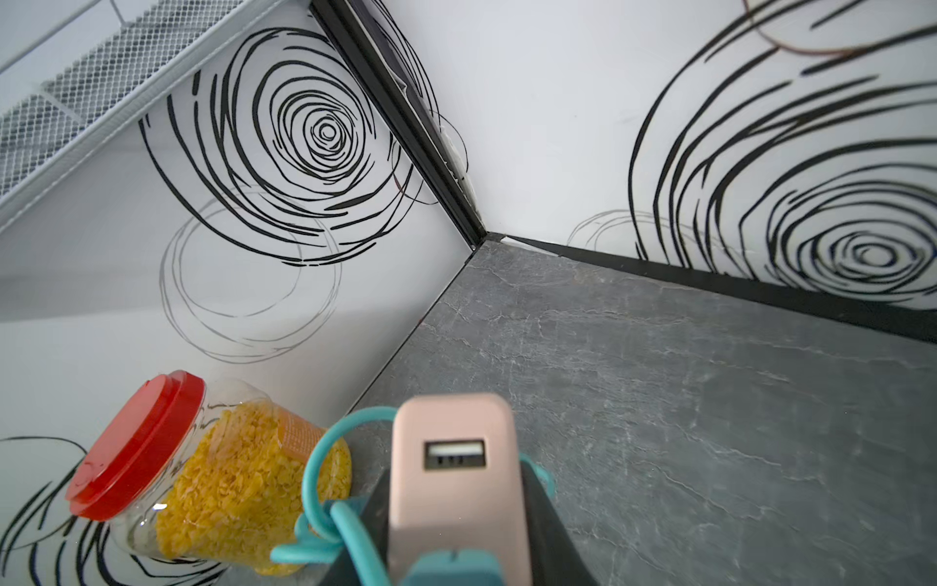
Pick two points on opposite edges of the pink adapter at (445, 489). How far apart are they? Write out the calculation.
Physical span ≈ 2.7 cm
Opposite edges: (390, 489), (522, 489)
Apparent span = 522 - 390 = 132 px
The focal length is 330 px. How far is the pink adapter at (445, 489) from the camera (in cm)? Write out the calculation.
Depth = focal length × physical span / apparent span = 330 × 2.7 / 132 = 6.8 cm
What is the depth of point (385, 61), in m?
0.42
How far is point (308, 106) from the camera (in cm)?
40.6
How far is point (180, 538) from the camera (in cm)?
27.7
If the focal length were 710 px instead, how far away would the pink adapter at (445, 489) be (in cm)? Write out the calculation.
Depth = focal length × physical span / apparent span = 710 × 2.7 / 132 = 14.5 cm
